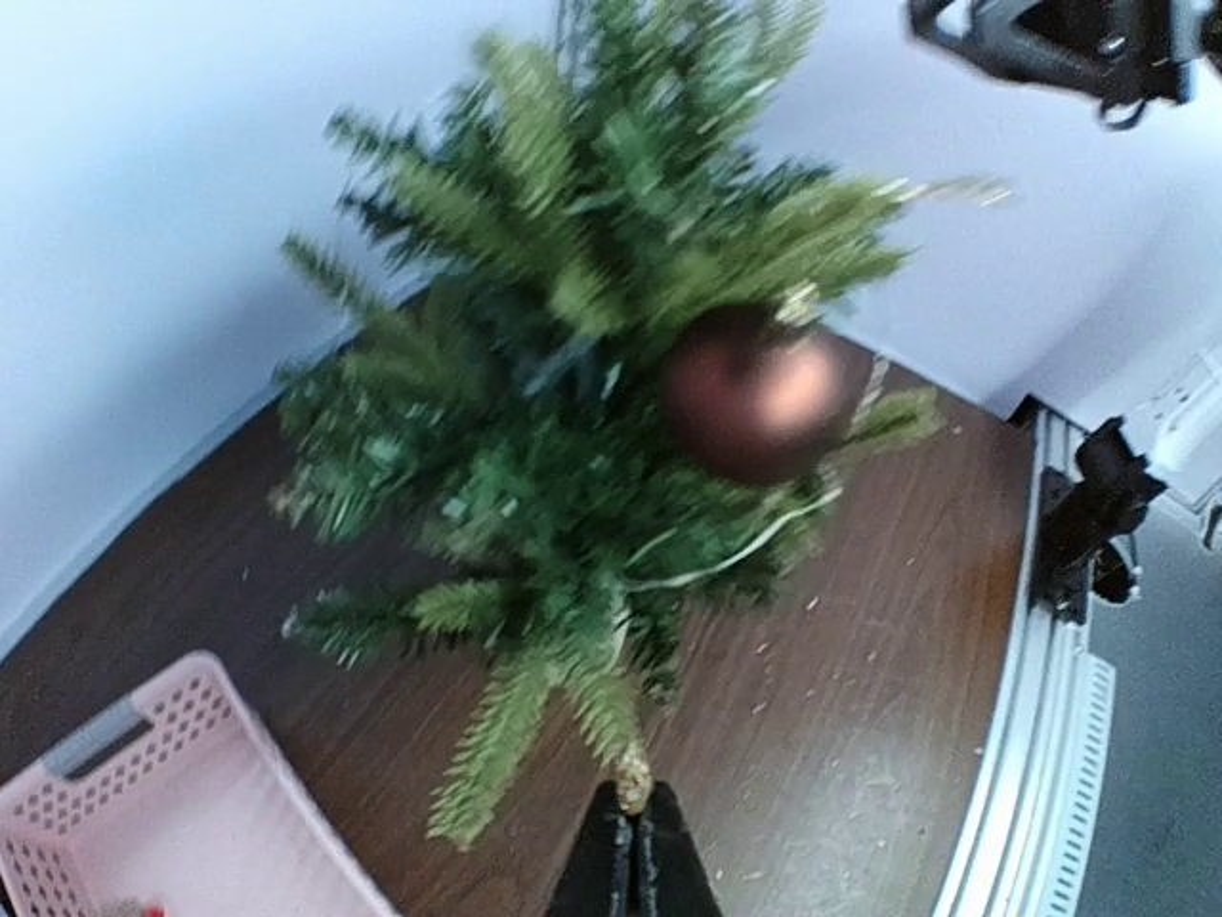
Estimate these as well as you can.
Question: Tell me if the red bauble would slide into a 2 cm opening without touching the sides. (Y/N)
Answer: N

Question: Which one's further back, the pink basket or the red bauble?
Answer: pink basket

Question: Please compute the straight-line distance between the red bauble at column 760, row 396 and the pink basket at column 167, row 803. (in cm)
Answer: 45.5

